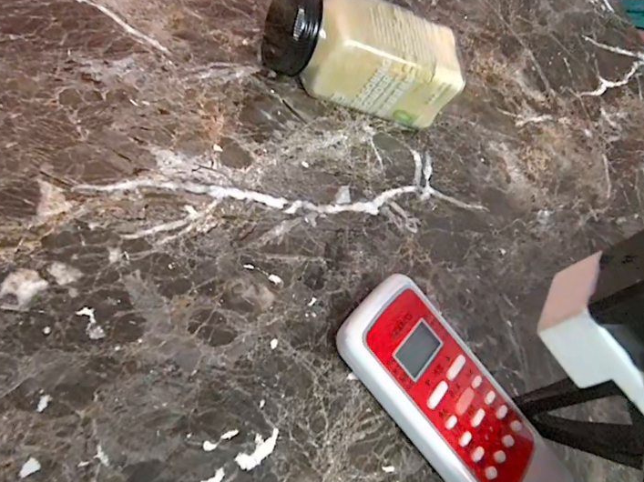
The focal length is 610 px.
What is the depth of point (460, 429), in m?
0.27
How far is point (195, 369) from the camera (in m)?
0.24
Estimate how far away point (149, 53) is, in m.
0.29
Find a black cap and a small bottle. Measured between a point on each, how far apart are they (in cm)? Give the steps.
Black cap: pixel (296, 9), depth ≈ 29.3 cm
Small bottle: pixel (362, 51), depth ≈ 30.7 cm
Gap in the image plane ≈ 3.5 cm
Depth gap = 30.7 − 29.3 = 1.4 cm
Straight-line distance = √(gap in the image plane² + depth gap²) = √(3.5² + 1.4²) = 3.8 cm
